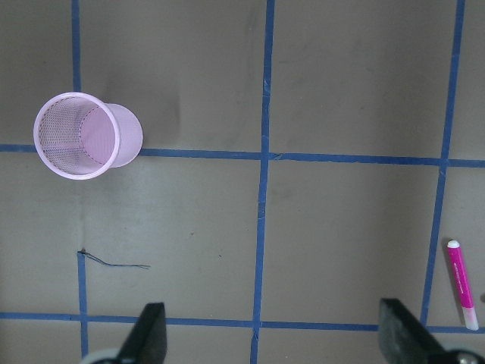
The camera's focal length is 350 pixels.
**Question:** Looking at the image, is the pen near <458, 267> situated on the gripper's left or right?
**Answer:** right

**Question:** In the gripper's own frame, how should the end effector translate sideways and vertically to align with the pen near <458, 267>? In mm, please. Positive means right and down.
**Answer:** 280, 94

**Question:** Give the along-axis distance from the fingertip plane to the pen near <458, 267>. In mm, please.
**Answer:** 312

